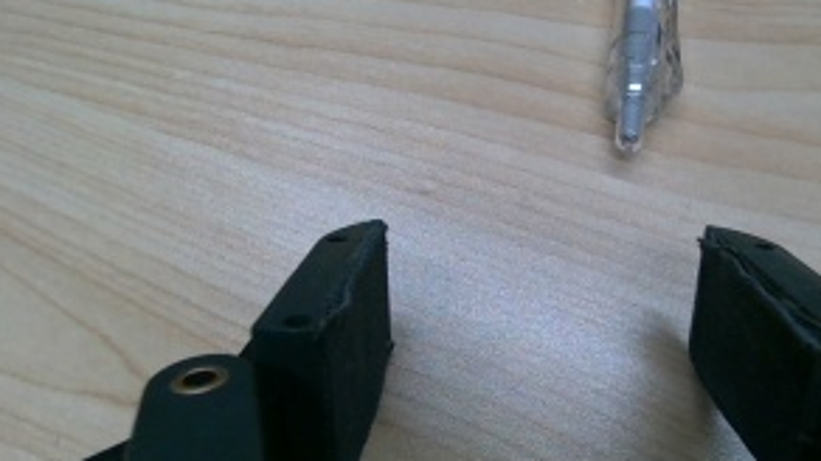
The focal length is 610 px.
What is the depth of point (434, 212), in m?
0.12
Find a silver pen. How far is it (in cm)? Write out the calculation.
Position in the image: (642, 57)
Opposite edges: (614, 31), (675, 36)
Size in pixels = √((675 - 614)² + (36 - 31)²) = 61 px
Actual size ≈ 1.4 cm
Distance from the camera = focal length × actual size / size in pixels = 610 × 1.4 / 61 = 14.0 cm
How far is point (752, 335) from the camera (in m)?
0.08
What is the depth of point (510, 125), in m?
0.13
